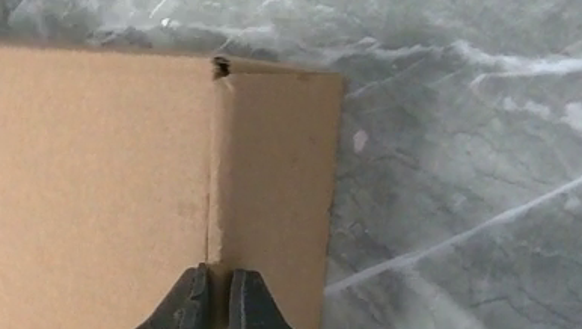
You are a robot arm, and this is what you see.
The range from the camera to the point at <162, 272> is 15cm.
Along the camera's viewing axis, the point at <148, 284> is 16cm out.
From the lens, the point at <444, 154> is about 17cm away.
Of the point at <324, 240> and the point at <150, 148>, the one farther from the camera is the point at <324, 240>.
The range from the camera to the point at <134, 323> is 16cm.
Taking depth into account, the point at <324, 240> and the point at <362, 68> are 5cm apart.
The distance from the camera to the point at <362, 68> is 18cm.
